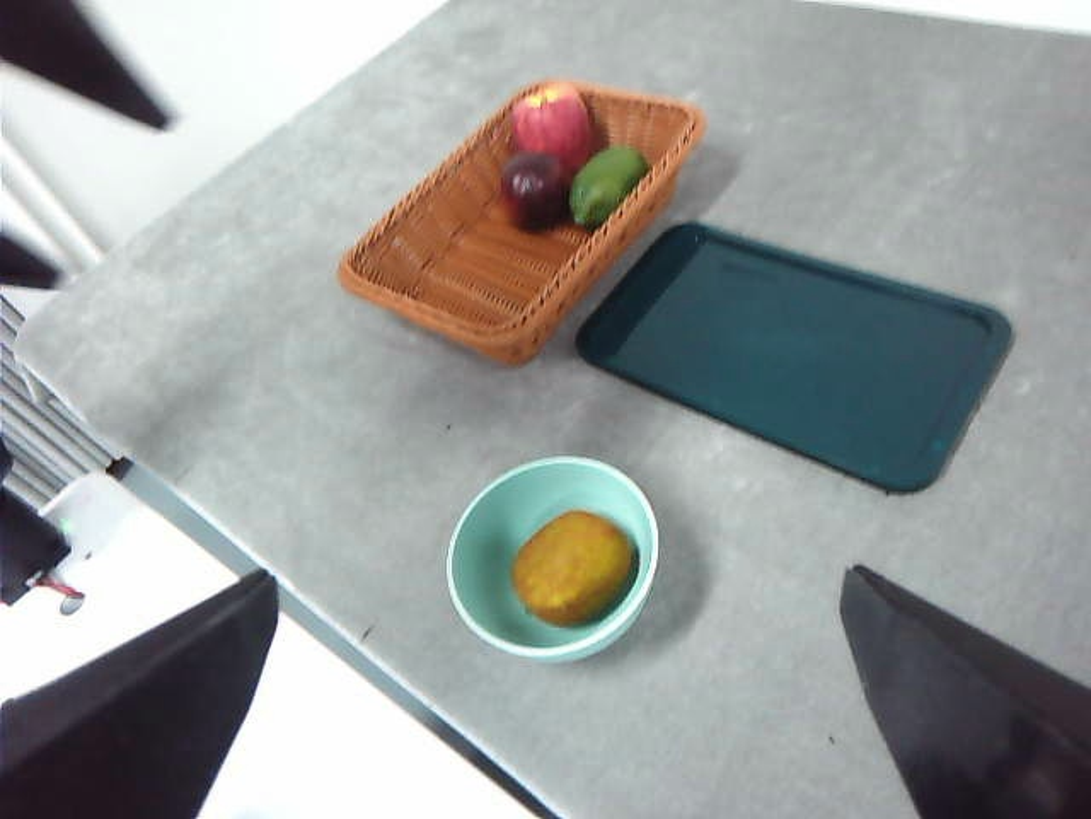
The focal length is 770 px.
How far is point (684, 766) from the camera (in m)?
0.397
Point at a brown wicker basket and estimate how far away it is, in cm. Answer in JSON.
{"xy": [445, 260], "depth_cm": 66.8}
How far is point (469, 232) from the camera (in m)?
0.683
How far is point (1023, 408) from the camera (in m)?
0.480
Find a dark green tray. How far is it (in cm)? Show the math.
Position in the image: (861, 371)
Opposite edges: (633, 270), (971, 412)
Span in pixels = √((971 - 633)² + (412 - 270)²) = 367 px
Actual span ≈ 26.6 cm
Distance = focal length · actual span / span in pixels = 770 · 26.6 / 367 = 55.8 cm
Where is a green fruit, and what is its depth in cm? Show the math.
Position in the image: (616, 169)
Opposite edges: (573, 217), (633, 149)
Span in pixels = √((633 - 573)² + (217 - 149)²) = 91 px
Actual span ≈ 7.3 cm
Distance = focal length · actual span / span in pixels = 770 · 7.3 / 91 = 61.8 cm
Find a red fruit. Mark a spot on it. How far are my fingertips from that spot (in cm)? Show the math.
Where the fingertips would meet: pixel (565, 591), depth ≈ 12.3 cm
Red fruit: pixel (551, 120), depth ≈ 65.0 cm
Forward = object depth - fingertip depth = 65.0 - 12.3 = 52.7 cm
Right of the fingertips ≈ -0.7 cm
Down from the fingertips ≈ -27.2 cm
Distance = √(forward² + right² + down²) = √(52.7² + (-0.7)² + (-27.2)²) = 59.3 cm
